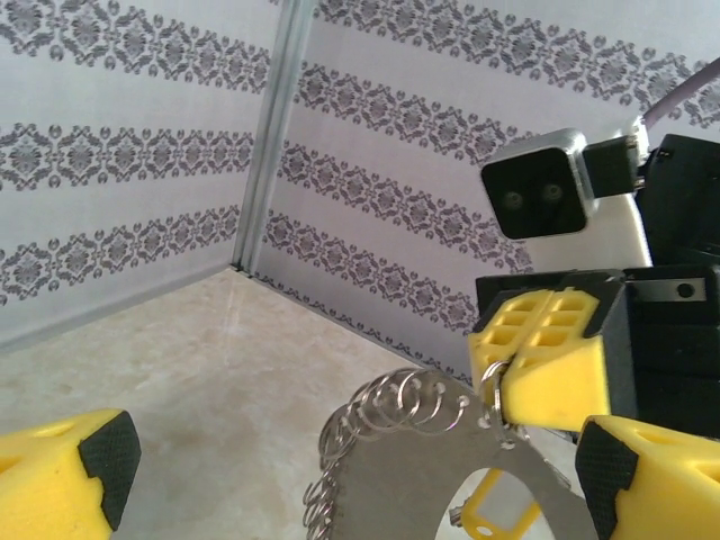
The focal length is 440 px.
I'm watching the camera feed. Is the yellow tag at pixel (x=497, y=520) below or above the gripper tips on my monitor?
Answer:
In the camera image, the yellow tag at pixel (x=497, y=520) is below the gripper tips.
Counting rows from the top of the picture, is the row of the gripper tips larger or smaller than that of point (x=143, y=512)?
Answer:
The row number is smaller for the gripper tips.
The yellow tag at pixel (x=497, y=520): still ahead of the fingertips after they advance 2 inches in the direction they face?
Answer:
No.
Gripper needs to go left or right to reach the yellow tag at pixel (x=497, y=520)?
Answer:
From what I can see, right.
